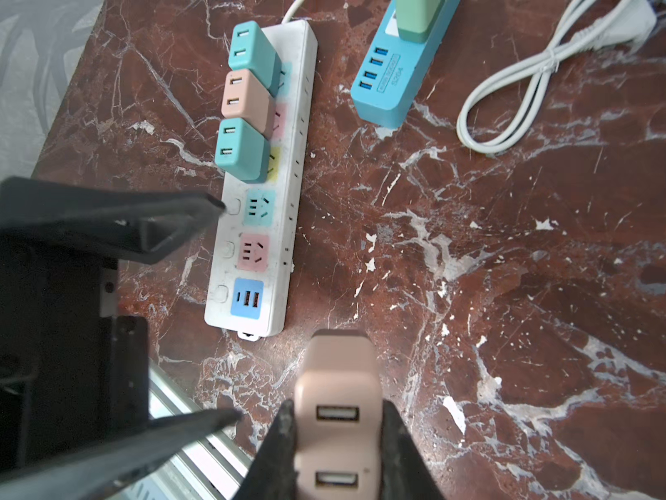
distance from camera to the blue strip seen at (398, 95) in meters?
0.246
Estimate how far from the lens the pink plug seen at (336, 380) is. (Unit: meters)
0.082
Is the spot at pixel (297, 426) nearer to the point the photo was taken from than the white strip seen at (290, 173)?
yes
